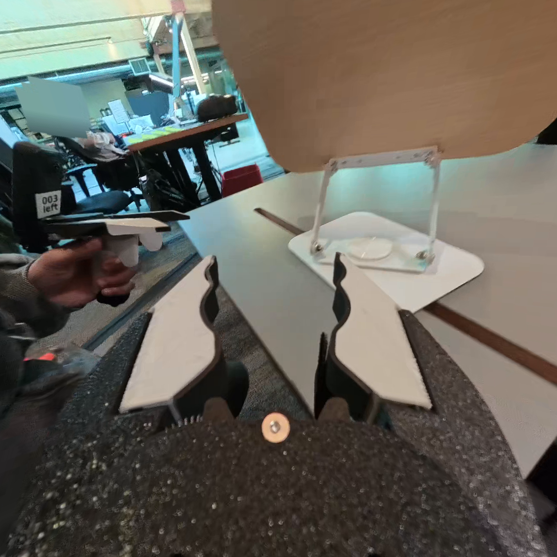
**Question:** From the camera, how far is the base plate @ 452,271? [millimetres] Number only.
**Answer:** 279

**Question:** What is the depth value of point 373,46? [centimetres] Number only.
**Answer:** 23.5

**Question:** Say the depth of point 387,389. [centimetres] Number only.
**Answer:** 6.3

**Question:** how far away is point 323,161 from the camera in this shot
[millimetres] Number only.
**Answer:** 373

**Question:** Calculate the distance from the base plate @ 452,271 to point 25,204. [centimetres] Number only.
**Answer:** 50.4

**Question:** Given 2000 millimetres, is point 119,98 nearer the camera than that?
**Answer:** No.

